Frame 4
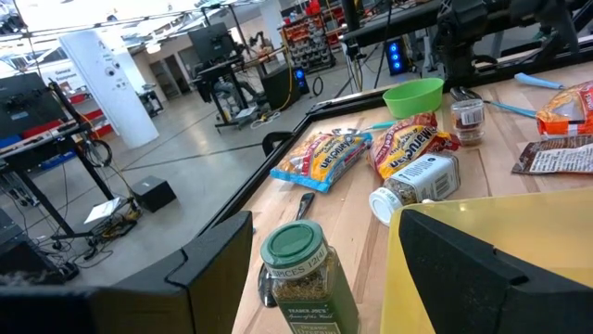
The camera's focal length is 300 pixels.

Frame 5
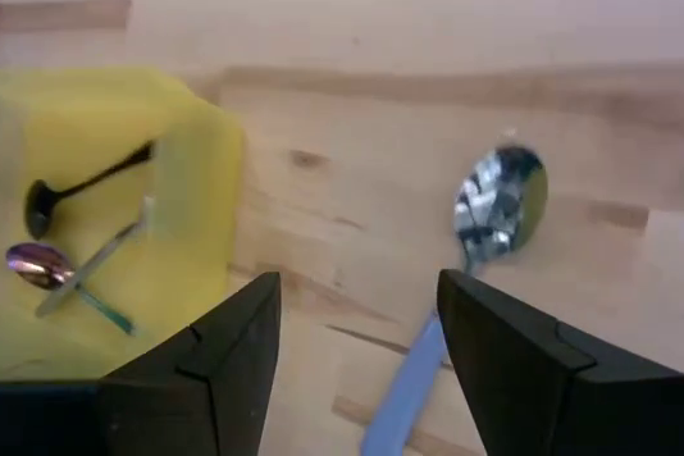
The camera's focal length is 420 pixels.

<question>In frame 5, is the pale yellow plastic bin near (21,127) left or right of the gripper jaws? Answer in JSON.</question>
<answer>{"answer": "left"}</answer>
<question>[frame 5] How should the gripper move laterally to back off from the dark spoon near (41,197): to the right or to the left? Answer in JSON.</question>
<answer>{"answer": "right"}</answer>
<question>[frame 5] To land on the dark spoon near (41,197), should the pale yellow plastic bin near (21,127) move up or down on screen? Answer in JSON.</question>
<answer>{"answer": "down"}</answer>
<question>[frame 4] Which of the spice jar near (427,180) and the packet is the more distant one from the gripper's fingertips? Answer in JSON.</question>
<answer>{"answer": "packet"}</answer>
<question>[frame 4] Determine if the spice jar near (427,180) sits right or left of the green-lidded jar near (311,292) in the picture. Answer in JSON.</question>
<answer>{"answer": "right"}</answer>
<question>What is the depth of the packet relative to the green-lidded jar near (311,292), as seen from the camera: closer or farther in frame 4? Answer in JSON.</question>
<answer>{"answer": "farther"}</answer>
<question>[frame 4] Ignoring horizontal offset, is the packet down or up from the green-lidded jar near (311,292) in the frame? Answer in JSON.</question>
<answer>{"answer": "up"}</answer>
